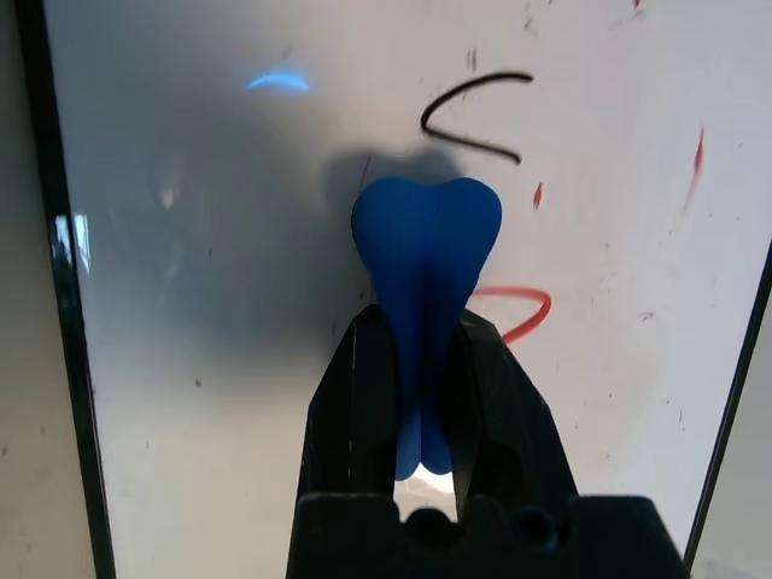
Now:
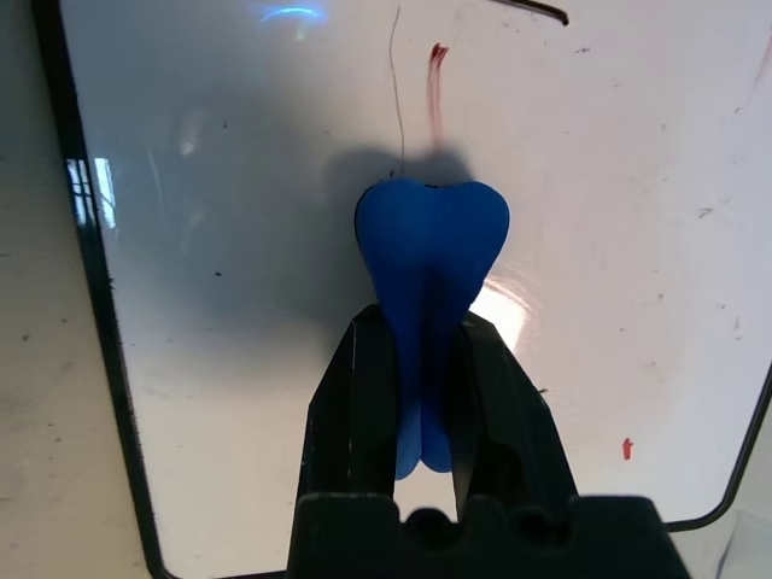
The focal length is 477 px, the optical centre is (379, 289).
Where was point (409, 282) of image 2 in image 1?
moved
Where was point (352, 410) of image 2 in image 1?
on the gripper
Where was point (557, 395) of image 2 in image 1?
hidden
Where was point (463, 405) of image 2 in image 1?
on the gripper
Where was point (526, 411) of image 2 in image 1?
on the gripper
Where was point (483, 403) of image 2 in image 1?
on the gripper
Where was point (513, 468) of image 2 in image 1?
on the gripper
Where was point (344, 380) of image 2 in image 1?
on the gripper
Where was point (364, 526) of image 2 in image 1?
on the gripper
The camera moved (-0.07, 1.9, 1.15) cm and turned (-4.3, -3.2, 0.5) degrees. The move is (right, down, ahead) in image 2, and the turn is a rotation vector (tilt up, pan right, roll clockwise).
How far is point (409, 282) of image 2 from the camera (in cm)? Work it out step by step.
In image 1: it moved, so can't triangulate
Depth ≈ 10.4 cm
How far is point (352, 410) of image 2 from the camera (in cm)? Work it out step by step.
In image 1: it moves with the camera, so can't triangulate
Depth ≈ 8.3 cm
